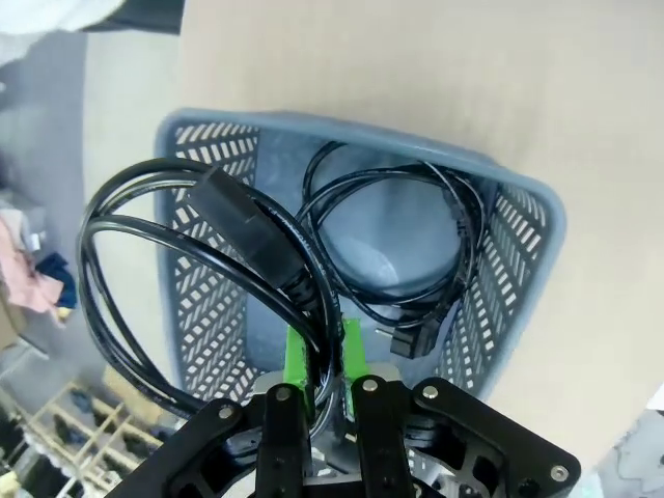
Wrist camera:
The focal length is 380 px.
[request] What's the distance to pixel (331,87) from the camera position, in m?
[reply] Roughly 0.276 metres.
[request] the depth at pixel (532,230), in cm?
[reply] It's roughly 18.5 centimetres from the lens.
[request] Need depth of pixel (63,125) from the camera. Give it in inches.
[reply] Maybe 56.8 inches.
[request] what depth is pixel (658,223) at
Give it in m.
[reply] About 0.245 metres from the camera.
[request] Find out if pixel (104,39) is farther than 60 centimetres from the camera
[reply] Yes.
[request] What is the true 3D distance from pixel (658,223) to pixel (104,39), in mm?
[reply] Best guess: 1835 millimetres.
